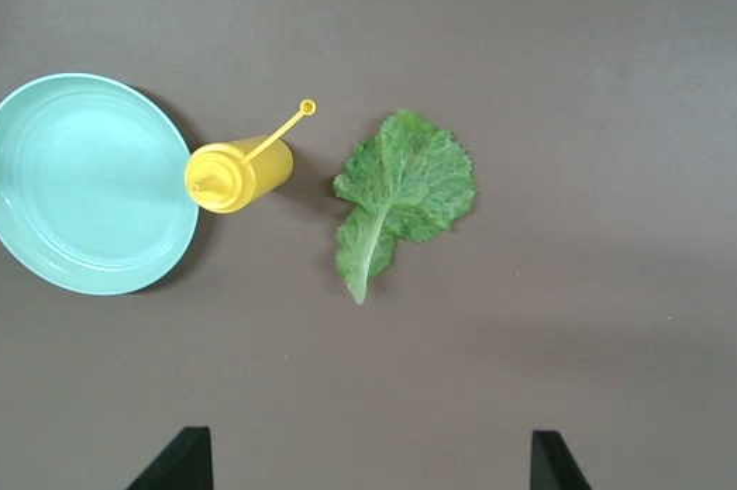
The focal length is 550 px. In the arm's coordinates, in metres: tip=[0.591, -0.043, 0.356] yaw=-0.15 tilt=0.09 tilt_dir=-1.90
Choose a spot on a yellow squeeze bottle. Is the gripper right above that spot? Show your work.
Yellow squeeze bottle: pixel (228, 175)
Where the gripper would land: (402, 233)
Offset right in the image ~ -0.108 m
Offset up in the image ~ 0.066 m
Image right, in the arm's axes = (cos(yaw), sin(yaw)) = (cos(-0.15), sin(-0.15)) = (0.989, -0.149)
Image up, in the arm's axes = (-sin(yaw), cos(yaw)) = (0.149, 0.989)
Move = offset right * image right + offset up * image up = -0.108 * (0.989, -0.149) + 0.066 * (0.149, 0.989) = (-0.097, 0.081) m
Goal = tip + move = (0.591, -0.043) + (-0.097, 0.081) = (0.494, 0.038) m
Distance to move = sqrt((-0.097)**2 + 0.081**2) = 0.126 m
Lined up (within 0.02 m)? 0.126 >= 0.02, so no
